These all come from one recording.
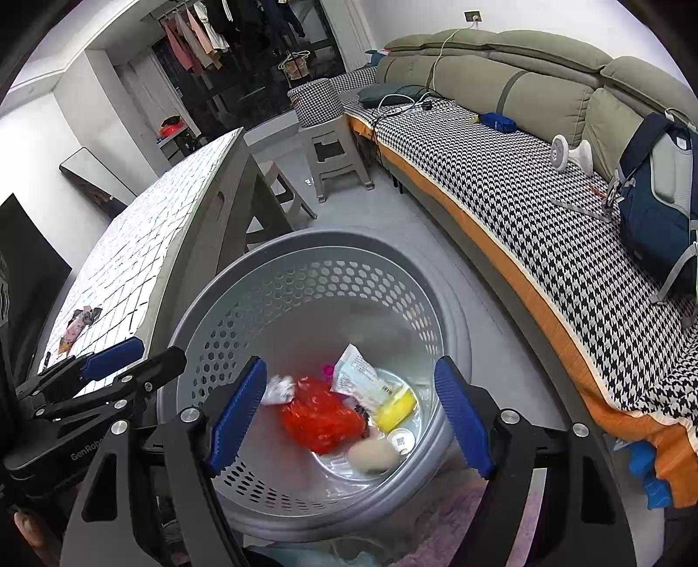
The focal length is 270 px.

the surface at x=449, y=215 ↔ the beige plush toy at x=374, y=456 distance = 778 mm
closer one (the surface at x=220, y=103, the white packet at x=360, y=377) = the white packet at x=360, y=377
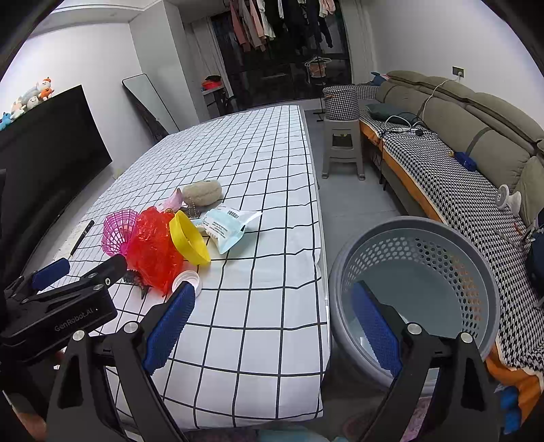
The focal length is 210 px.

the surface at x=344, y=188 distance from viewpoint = 1546 mm
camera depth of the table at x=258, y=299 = 216 mm
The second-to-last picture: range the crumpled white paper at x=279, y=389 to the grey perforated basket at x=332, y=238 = 214 mm
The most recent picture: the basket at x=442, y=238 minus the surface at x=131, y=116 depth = -1323 mm
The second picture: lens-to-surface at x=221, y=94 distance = 2829 mm
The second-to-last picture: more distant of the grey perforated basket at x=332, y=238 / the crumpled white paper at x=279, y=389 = the crumpled white paper
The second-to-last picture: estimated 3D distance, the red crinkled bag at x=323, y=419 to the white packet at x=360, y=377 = 86 mm
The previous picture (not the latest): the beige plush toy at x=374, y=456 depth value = 305 mm
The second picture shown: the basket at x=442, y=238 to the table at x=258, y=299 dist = 304 mm
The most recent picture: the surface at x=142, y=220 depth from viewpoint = 224 mm
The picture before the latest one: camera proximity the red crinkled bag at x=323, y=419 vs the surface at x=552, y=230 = the red crinkled bag at x=323, y=419
